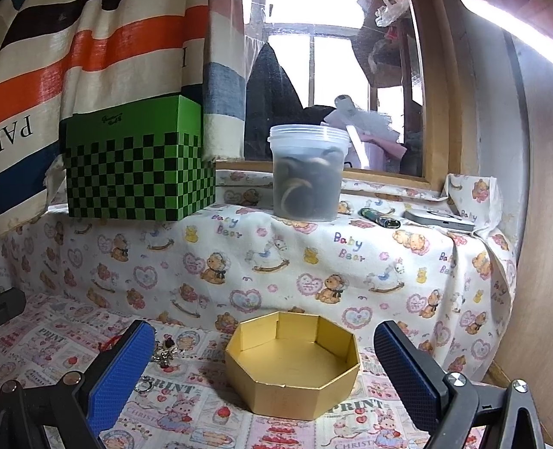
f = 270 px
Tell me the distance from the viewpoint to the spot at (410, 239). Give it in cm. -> 26.0 cm
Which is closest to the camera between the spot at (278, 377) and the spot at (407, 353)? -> the spot at (407, 353)
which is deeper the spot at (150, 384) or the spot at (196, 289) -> the spot at (196, 289)
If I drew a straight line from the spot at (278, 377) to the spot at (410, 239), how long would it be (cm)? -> 19.7 cm
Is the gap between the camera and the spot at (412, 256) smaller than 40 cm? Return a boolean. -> true
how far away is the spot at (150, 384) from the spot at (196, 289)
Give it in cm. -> 12.6 cm
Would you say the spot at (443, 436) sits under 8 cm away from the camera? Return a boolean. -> true
